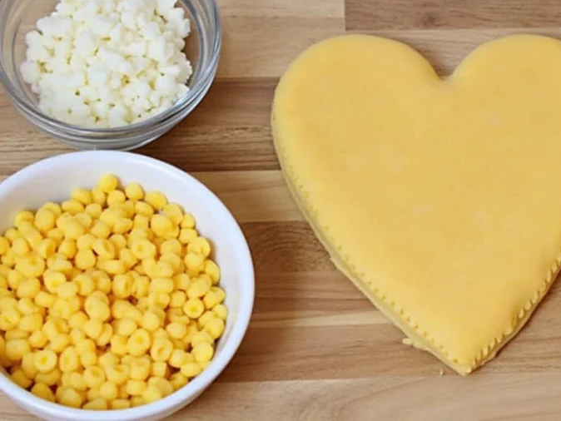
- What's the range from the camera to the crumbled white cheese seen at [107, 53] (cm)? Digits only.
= 65.6
